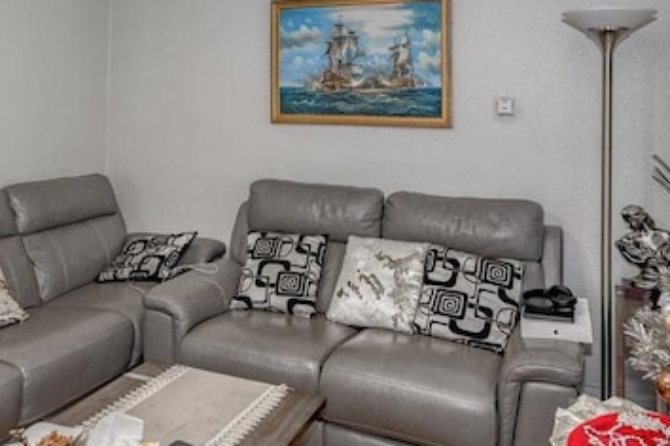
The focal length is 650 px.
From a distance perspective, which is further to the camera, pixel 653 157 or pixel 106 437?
pixel 653 157

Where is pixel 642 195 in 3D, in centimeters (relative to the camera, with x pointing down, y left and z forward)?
(-15, -145, 338)

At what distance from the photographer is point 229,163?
4.04 metres

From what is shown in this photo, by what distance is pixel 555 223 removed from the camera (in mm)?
3492

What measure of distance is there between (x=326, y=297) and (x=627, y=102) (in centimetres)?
173

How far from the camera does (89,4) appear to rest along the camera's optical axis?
157 inches

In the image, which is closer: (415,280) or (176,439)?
(176,439)

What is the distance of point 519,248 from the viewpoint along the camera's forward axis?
3.21 meters

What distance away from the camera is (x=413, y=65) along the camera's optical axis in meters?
3.58

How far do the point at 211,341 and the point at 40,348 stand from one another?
73cm

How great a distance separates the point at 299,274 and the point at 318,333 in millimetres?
400

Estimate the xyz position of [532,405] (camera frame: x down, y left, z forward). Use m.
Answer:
(0.64, -0.69, 2.54)

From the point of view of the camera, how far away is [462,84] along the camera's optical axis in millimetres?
3549

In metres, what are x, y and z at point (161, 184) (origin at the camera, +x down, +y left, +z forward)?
(-0.25, 1.15, 4.20)

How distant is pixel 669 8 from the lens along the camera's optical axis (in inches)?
128

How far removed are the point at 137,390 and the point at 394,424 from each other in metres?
0.99

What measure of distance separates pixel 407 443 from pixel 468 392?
329 millimetres

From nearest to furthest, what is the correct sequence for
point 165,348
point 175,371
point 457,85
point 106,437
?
point 106,437 → point 175,371 → point 165,348 → point 457,85

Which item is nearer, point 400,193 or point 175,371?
point 175,371

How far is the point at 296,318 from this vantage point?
3.24 meters

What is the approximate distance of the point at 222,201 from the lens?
4082 mm

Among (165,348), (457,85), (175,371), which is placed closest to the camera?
(175,371)

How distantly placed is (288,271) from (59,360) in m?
1.19
